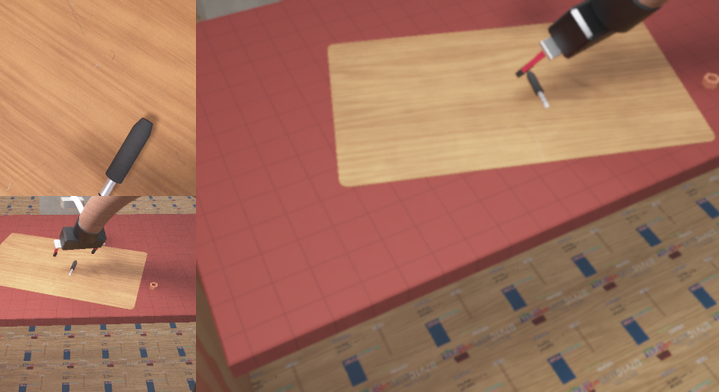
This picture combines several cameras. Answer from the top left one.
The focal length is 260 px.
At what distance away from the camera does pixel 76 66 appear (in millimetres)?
170

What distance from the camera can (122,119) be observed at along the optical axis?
0.543 ft

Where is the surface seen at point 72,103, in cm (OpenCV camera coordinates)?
(-1.7, 0.4, 17.1)

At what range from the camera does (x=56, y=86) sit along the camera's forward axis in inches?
6.82

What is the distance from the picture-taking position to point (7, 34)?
179mm

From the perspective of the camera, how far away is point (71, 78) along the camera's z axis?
171 mm

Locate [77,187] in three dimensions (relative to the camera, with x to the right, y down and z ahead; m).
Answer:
(-0.013, 0.058, 0.172)

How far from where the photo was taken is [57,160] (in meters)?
0.174

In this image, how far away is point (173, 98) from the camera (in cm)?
15.9

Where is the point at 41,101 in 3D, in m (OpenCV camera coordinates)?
(-0.037, 0.002, 0.175)

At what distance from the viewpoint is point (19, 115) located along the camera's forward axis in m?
0.178

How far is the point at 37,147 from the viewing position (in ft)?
0.579
